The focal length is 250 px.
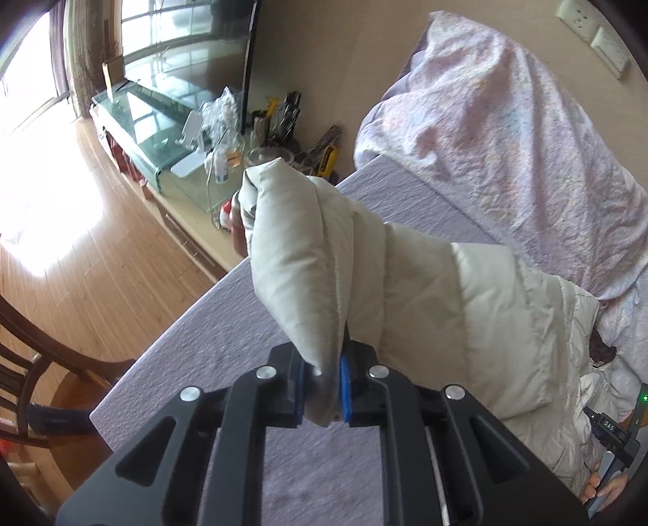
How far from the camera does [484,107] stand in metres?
0.249

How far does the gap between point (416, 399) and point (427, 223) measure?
10.06 inches

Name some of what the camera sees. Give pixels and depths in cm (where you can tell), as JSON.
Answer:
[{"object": "lavender bed sheet", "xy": [227, 332], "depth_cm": 17.2}, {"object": "floral quilt", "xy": [506, 142], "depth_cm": 25.5}, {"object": "glass TV stand", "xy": [154, 121]}]

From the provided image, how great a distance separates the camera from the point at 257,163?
62.3 centimetres

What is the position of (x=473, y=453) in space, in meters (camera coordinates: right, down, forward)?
(0.038, 0.048, 0.041)

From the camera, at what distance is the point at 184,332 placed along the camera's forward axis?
163 millimetres

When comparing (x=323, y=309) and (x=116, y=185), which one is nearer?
(x=323, y=309)

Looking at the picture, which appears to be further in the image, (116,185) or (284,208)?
(116,185)

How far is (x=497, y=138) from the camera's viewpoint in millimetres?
261

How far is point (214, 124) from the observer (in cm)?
53.1

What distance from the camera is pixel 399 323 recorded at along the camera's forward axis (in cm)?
17.1

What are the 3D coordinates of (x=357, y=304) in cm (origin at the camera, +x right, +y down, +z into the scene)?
(2.0, 2.3, 14.4)

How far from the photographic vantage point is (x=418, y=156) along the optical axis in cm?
32.7

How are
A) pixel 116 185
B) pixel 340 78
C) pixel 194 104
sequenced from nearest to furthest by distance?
pixel 340 78
pixel 194 104
pixel 116 185

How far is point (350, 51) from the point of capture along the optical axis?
1.429ft

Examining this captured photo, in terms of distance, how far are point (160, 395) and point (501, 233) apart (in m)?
0.452

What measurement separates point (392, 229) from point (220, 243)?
52.1 centimetres
